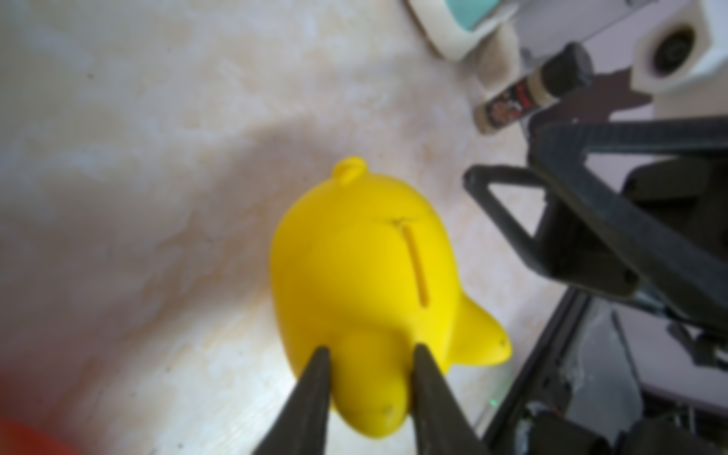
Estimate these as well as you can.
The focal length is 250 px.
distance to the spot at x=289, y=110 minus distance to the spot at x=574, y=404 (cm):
-14
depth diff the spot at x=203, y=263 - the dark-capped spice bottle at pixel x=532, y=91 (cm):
-10
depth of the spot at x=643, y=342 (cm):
45
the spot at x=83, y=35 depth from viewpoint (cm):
14
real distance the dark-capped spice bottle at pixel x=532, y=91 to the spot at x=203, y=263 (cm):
32
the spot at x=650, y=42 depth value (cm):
15
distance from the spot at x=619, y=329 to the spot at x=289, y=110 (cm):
62
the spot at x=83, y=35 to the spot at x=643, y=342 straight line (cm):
77
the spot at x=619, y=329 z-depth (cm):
45
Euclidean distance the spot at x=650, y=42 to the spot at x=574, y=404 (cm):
39
